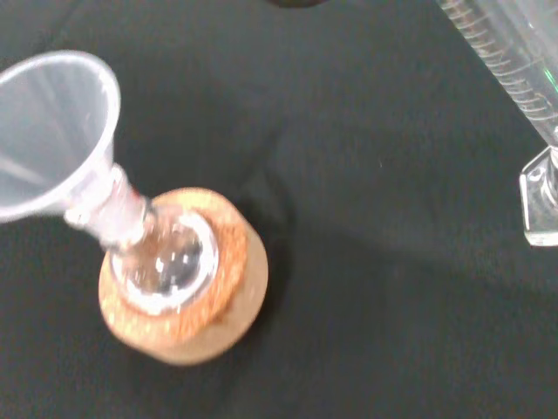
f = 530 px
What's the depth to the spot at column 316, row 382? ~9.3 inches
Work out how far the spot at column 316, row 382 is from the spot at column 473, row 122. ~6.0 inches
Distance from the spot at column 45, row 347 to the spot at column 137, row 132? ~5.8 inches
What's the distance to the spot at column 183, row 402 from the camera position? ~9.9 inches
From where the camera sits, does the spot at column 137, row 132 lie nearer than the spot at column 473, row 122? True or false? False
